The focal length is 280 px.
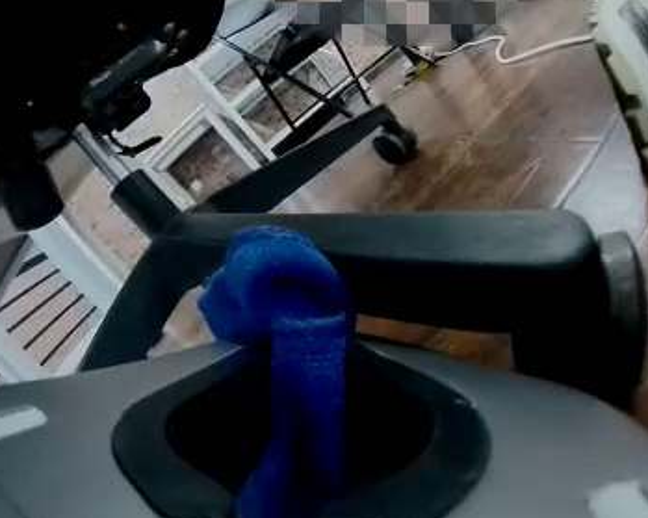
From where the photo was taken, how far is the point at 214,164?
2.473m

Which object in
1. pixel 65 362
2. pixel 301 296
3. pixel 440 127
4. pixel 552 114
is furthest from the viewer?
pixel 65 362

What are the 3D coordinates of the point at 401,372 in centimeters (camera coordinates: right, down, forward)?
(2.3, 3.5, 8.5)

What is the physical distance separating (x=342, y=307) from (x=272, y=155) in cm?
208.2

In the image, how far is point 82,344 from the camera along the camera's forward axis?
1.954 metres

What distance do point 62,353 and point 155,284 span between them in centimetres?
261.8

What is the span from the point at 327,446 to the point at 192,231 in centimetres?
19.1

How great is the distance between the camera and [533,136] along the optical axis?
0.756 feet

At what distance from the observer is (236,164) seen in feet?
8.243

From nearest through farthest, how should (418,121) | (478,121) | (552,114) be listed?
(552,114), (478,121), (418,121)

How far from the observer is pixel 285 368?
0.341 ft

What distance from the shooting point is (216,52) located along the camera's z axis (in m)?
1.693

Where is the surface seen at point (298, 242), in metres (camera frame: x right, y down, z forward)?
(-0.010, -0.006, 0.104)

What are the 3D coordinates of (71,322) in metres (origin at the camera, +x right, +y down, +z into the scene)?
(-2.234, 0.692, 2.034)

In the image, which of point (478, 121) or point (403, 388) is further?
point (478, 121)

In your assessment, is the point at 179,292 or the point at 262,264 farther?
the point at 179,292

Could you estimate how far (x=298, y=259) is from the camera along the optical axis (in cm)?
10.1

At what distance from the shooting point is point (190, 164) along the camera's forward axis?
2428mm

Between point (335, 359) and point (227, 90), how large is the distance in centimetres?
285.0

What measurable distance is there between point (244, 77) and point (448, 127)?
2582mm

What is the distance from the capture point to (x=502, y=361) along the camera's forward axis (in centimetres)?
14.9

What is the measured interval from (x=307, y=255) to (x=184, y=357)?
0.174 ft

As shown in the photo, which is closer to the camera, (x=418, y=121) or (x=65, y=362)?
(x=418, y=121)
